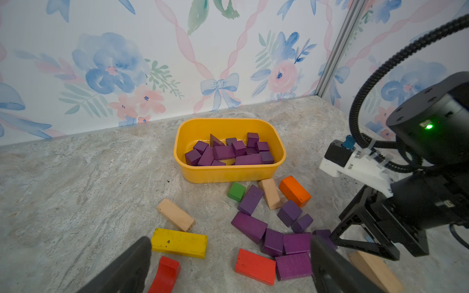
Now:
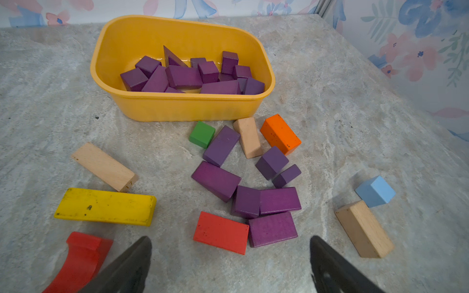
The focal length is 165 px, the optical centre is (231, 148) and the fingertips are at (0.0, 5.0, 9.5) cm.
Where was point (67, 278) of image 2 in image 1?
[157, 288]
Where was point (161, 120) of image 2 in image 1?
[208, 182]
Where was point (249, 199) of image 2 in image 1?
[275, 239]
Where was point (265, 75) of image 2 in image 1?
[278, 148]
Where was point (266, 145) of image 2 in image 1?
[284, 199]
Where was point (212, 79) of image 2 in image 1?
[241, 152]
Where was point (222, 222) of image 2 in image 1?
[255, 257]
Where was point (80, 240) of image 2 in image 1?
[166, 261]
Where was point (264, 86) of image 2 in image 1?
[279, 156]
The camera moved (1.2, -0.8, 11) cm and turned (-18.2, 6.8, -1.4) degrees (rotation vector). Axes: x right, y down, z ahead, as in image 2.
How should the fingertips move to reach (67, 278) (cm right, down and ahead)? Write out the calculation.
Match in image 1: (157, 288)
Lens distortion: small
Without the rotation = (157, 288) rotated by (18.2, -6.8, 1.4) degrees = (146, 218)
Parallax in x = 146 - 67 = 79 px
Pixels from centre = 146 - 231 = -85 px
Depth = (focal length * move right - pixels from centre * move ahead) / parallax = (165 * 1.2 - (-85) * 11) / 79 = (198 - (-935)) / 79 = 1133 / 79 = 14.3 cm
Right of the camera: about -14.3 cm
Down from the camera: about 10.6 cm
From the fingertips = (right, down, depth) - fingertips = (-14.3, 10.6, 14.3) - (0.0, 5.0, 9.5) = (-14.3, 5.6, 4.8) cm
Between the fingers? no
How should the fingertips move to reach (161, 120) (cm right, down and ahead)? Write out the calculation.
Match in image 1: (208, 182)
Lens distortion: small
Without the rotation = (208, 182) rotated by (18.2, -6.8, 1.4) degrees = (188, 128)
Parallax in x = 188 - 161 = 27 px
Pixels from centre = 188 - 231 = -43 px
Depth = (focal length * move right - pixels from centre * move ahead) / parallax = (165 * 1.2 - (-43) * 11) / 27 = (198 - (-473)) / 27 = 671 / 27 = 24.9 cm
Right of the camera: about -10.6 cm
Down from the camera: about -3.9 cm
From the fingertips = (right, down, depth) - fingertips = (-10.6, -3.9, 24.9) - (0.0, 5.0, 9.5) = (-10.6, -8.9, 15.4) cm
Between the fingers? no
